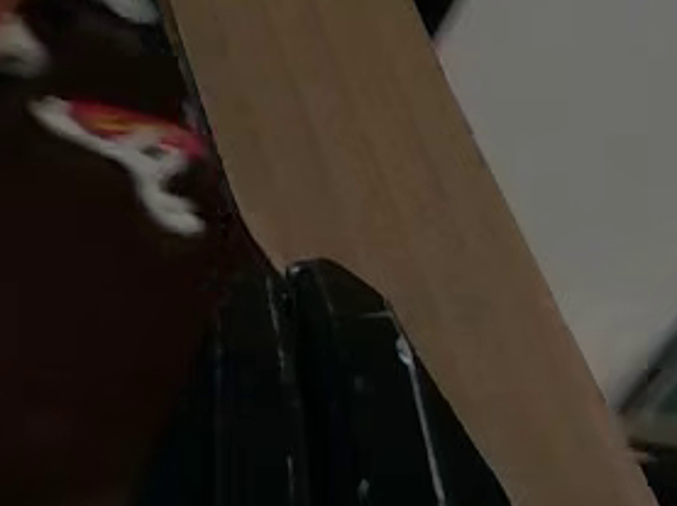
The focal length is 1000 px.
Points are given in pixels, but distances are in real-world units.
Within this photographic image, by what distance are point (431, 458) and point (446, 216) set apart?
6.4 cm

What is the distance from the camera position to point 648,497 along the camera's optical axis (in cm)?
12.7

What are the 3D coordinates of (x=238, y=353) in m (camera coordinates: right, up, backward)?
(-0.009, -0.009, -0.088)

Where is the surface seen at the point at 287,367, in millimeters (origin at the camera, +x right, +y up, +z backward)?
(-5, -10, -88)

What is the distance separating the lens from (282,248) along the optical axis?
0.128m

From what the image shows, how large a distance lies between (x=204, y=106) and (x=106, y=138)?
423 millimetres

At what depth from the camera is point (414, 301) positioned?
13.1cm

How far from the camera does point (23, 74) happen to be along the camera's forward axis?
0.561 m

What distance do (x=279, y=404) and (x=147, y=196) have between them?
0.454 meters

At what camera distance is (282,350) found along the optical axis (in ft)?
0.297

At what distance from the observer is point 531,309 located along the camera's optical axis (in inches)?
5.34

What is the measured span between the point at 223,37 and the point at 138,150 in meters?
0.419

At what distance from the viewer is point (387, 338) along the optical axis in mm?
91

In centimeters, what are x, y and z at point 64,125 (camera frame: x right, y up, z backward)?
(-15.2, 7.1, -54.0)

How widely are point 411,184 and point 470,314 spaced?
20mm

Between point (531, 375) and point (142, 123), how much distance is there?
481 millimetres

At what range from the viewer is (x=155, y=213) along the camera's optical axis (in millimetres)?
517

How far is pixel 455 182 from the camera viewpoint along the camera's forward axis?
14.2 cm
